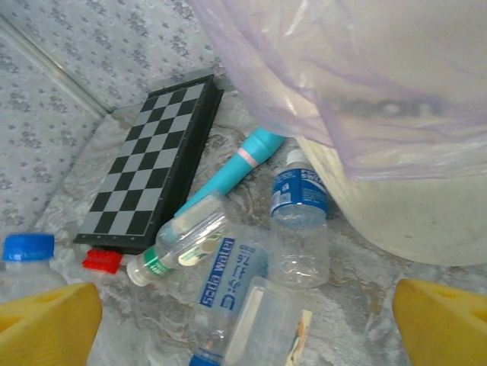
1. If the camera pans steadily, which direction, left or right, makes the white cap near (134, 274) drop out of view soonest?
right
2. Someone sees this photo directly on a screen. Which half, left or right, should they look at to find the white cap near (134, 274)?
left
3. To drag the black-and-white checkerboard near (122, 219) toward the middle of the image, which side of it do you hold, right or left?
right
